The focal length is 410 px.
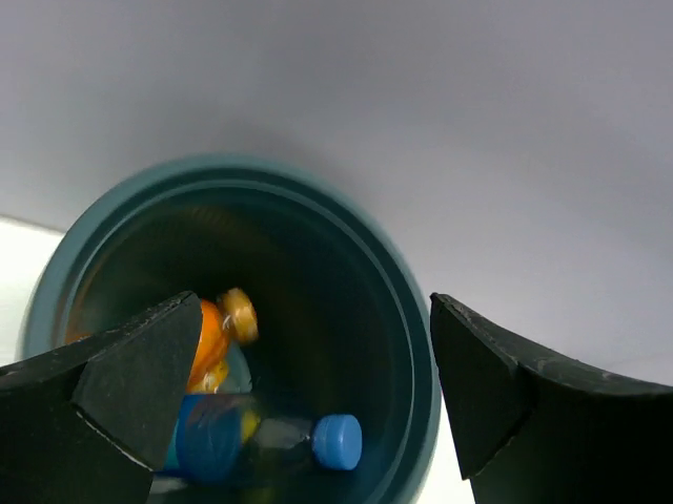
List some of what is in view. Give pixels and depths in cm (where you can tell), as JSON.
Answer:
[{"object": "blue-capped clear bottle", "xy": [263, 446]}, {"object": "orange bottle", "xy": [216, 336], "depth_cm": 32.7}, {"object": "bin", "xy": [415, 347], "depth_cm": 28.1}]

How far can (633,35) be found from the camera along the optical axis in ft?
0.729

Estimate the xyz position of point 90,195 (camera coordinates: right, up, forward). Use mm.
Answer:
(-209, 53, 360)

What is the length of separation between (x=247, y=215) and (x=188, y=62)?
0.324 feet

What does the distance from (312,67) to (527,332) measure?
0.567 m

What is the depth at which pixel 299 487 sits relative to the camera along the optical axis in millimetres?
250

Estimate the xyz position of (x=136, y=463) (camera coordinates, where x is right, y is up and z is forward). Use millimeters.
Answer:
(-48, -52, 101)

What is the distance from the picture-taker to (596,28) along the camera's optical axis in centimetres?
21.9

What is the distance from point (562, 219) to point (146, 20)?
36.3cm

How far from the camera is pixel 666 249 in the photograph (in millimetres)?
419

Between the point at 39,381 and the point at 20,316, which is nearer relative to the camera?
the point at 39,381

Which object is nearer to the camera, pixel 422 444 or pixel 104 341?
pixel 104 341

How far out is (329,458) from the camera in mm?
240

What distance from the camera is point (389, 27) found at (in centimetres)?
22.2

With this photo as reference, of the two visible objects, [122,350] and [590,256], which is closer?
[122,350]

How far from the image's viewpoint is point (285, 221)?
28.7 cm

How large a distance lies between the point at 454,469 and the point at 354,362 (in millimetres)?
354

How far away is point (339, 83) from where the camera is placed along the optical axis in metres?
0.254
